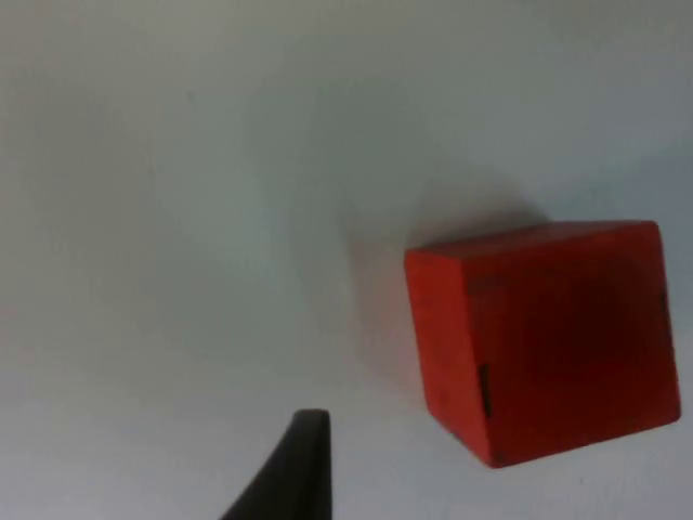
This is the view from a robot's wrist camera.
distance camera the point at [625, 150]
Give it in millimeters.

202

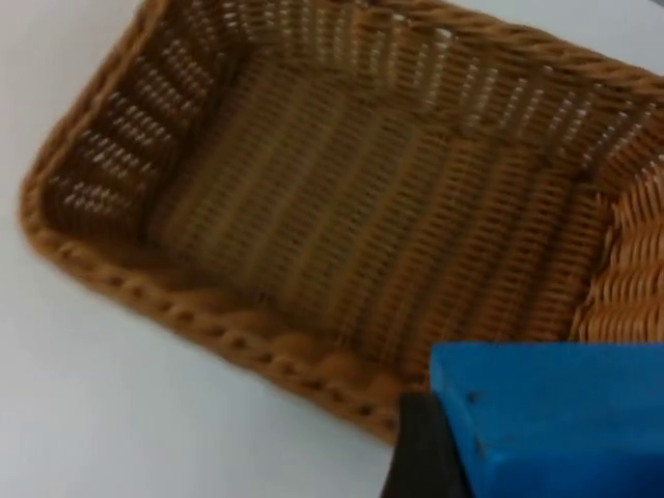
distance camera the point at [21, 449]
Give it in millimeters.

319

